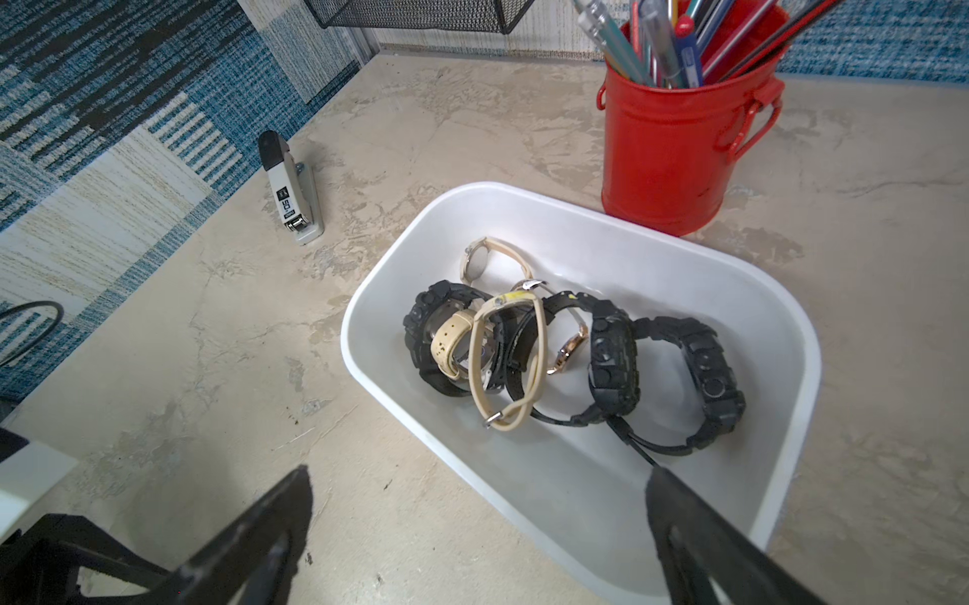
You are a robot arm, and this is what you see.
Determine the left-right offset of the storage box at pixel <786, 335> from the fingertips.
right by 147 mm
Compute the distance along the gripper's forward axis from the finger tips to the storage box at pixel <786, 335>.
78 mm
